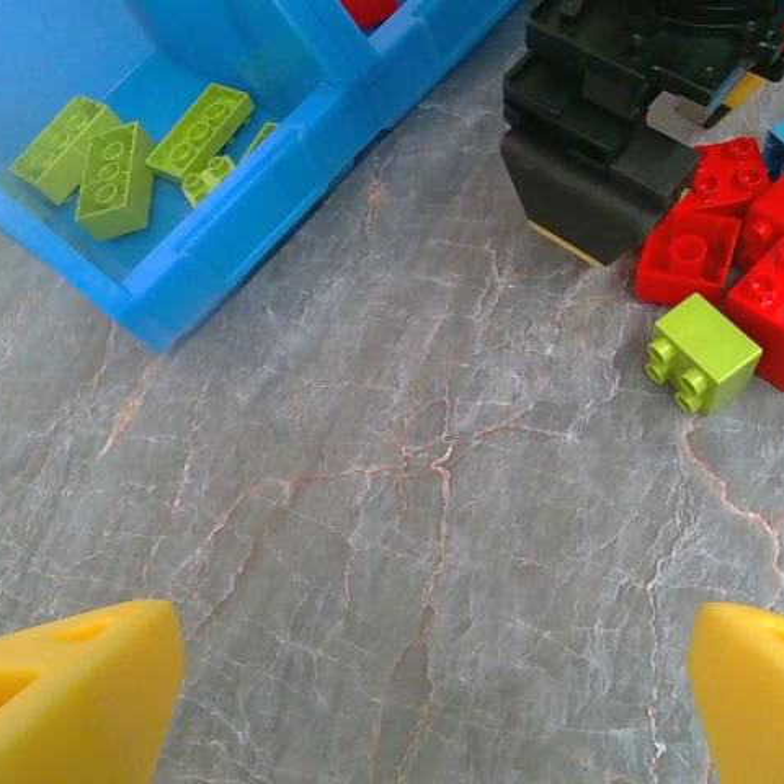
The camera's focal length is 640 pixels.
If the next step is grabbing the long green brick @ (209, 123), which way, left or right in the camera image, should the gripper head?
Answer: left
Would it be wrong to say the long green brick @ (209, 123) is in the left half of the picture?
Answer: no
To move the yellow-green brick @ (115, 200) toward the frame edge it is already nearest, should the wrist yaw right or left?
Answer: right
